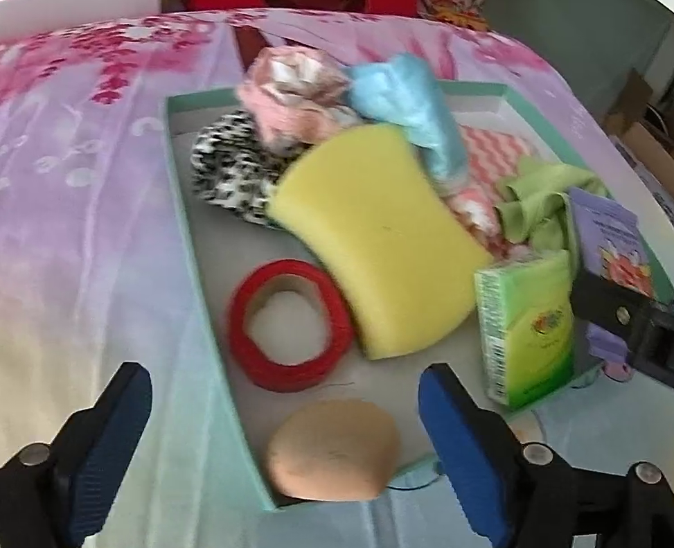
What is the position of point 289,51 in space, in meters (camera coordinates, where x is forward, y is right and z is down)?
(0.209, -0.023, -0.121)

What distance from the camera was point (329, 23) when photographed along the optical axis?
0.397 m

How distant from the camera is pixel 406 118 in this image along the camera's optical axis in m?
0.180

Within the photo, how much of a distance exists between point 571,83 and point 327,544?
1.530m

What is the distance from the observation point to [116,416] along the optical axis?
7.9 centimetres

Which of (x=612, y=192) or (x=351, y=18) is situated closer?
(x=612, y=192)

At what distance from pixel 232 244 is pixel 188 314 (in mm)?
45

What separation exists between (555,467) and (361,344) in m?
0.124

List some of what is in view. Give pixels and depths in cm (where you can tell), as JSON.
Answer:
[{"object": "red tape ring", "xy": [289, 323]}, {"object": "shallow teal cardboard box", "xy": [192, 225]}, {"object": "tan round puff", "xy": [334, 458], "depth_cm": 12.9}]

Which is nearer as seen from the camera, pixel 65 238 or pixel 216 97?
pixel 65 238

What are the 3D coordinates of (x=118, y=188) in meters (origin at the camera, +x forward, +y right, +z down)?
(0.219, -0.125, -0.049)

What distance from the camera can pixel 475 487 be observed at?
0.252ft

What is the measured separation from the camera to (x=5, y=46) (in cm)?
28.4

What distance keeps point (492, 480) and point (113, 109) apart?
12.10 inches

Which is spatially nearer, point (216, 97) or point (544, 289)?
point (544, 289)

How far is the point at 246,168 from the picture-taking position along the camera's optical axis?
19.6 cm

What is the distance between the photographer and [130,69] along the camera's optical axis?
0.289 metres

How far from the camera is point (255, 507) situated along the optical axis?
0.484 ft
